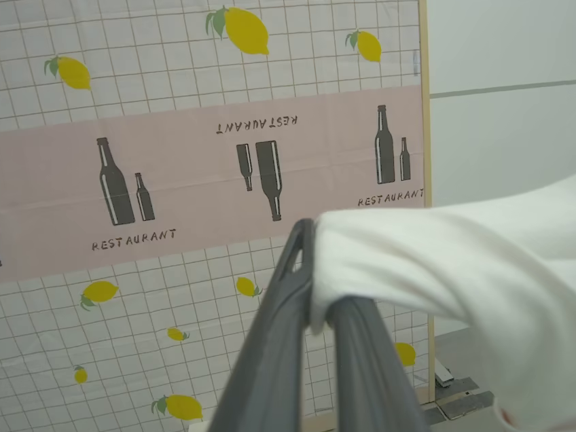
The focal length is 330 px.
Operator: Which one is closer to the lens, the surface at (531, 162) or the surface at (305, 140), in this image?
Robot: the surface at (305, 140)
Operator: how far between the surface at (540, 60) and the lemon-print screen located at (73, 109)
Answer in inches.
Robot: 49.9 inches
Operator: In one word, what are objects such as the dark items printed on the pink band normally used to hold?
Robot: Liquids
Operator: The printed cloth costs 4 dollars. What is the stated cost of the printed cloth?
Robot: The stated cost of the printed cloth is 4 dollars.
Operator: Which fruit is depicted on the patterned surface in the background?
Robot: The patterned surface depicts yellow lemons.
Operator: Compare the depth of the lemon-print screen located at (73, 109) and the surface at (487, 50). Which is farther?
Robot: the surface at (487, 50)
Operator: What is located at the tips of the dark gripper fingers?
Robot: A piece of white fabric is at the tips of the gripper fingers.
